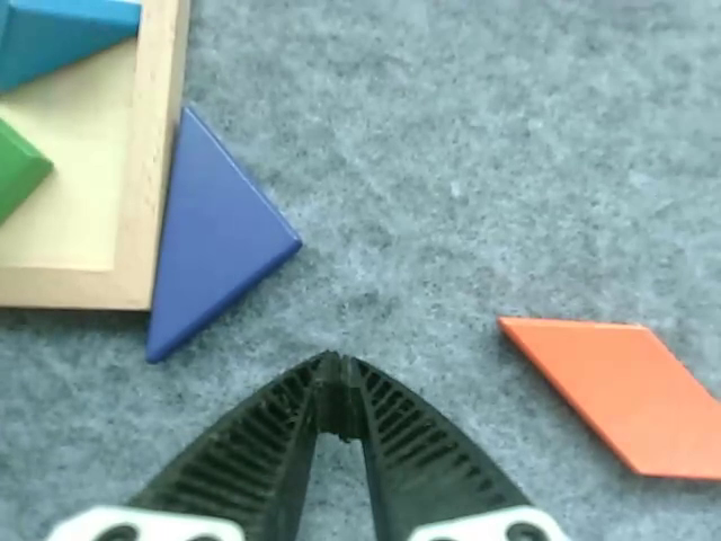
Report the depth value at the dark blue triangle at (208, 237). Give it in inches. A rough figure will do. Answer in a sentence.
In camera coordinates, the dark blue triangle at (208, 237) has a depth of 5 inches.

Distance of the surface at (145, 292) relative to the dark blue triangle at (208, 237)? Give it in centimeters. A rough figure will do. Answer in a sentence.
The vector from the dark blue triangle at (208, 237) to the surface at (145, 292) has a length of 2 centimeters.

